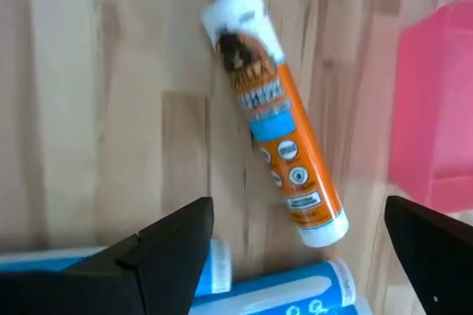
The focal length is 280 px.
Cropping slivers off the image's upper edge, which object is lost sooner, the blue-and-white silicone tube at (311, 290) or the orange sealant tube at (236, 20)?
The orange sealant tube
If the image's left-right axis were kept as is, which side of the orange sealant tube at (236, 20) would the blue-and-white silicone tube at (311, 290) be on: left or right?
Right
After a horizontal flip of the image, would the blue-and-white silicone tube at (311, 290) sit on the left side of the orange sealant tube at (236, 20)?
Yes
